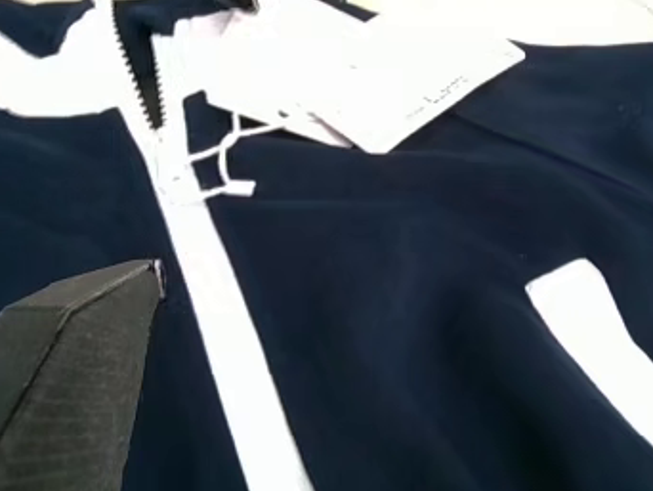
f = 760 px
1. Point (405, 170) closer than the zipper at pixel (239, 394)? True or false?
False.
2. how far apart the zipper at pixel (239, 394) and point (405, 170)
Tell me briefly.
roughly 0.109 m
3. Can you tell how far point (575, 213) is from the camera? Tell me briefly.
Maybe 0.249 m.
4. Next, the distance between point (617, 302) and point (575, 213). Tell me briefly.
It's about 0.040 m.
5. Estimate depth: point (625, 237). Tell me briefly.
It's 0.240 m away.
